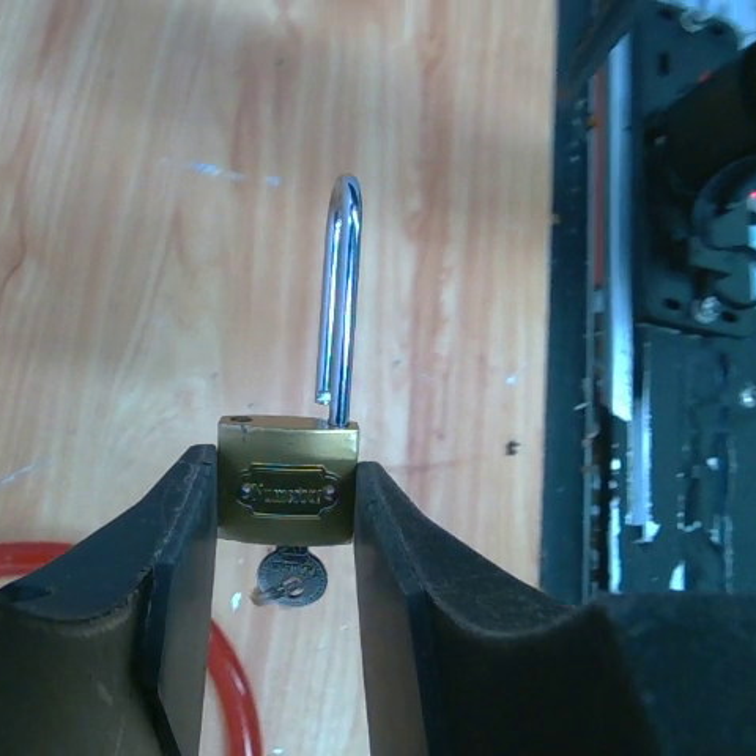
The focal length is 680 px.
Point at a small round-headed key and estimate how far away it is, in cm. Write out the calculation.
Pixel: (293, 577)
Opposite edges: (257, 577), (326, 577)
Size in the image = 326 - 257 = 69 px
Physical size ≈ 1.6 cm
Depth = focal length · physical size / size in the image = 680 · 1.6 / 69 = 15.8 cm
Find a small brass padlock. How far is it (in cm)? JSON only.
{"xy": [289, 484], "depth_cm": 14.1}
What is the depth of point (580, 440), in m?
0.351
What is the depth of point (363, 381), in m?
0.310
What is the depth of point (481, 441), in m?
0.317
